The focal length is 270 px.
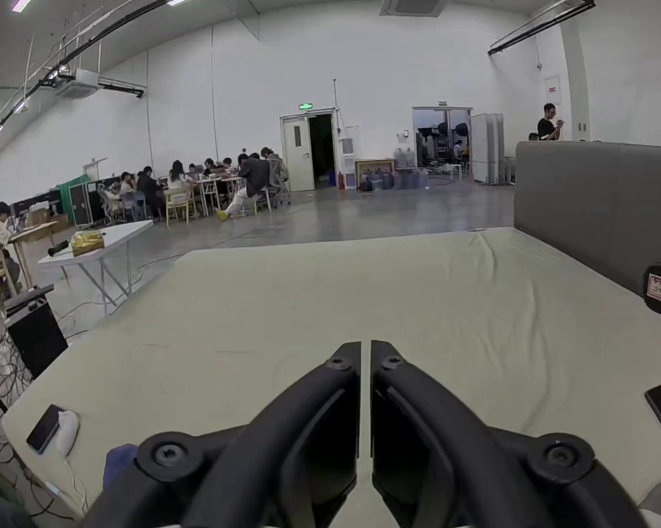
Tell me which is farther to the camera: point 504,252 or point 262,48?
point 262,48

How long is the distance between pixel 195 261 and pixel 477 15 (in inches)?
351.35

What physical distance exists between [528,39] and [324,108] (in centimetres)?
664.8

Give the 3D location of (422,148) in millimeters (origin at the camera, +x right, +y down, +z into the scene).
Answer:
(2544, -3174, 6837)

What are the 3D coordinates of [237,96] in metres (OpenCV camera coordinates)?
(-2.664, -4.440, 6.264)

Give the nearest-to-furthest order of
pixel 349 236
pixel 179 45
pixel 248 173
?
pixel 349 236 → pixel 248 173 → pixel 179 45

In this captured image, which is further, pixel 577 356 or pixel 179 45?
pixel 179 45

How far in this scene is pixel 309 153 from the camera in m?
6.905

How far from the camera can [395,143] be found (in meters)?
6.500

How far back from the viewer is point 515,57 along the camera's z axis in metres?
4.992

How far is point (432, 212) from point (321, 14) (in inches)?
242.18

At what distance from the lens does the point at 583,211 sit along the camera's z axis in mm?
779

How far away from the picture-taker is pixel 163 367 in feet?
2.129

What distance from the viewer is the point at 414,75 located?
225.28 inches

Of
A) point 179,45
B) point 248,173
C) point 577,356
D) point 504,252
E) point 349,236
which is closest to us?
point 577,356

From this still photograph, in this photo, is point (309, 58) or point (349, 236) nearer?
point (349, 236)

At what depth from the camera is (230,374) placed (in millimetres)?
632

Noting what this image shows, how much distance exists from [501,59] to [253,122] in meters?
7.281

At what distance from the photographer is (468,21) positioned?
15.737 ft

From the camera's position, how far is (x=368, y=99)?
610.8 centimetres

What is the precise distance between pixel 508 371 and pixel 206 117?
330.08 inches

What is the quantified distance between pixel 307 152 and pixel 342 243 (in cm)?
616.7

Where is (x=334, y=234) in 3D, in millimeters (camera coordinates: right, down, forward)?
(52, -394, 3616)
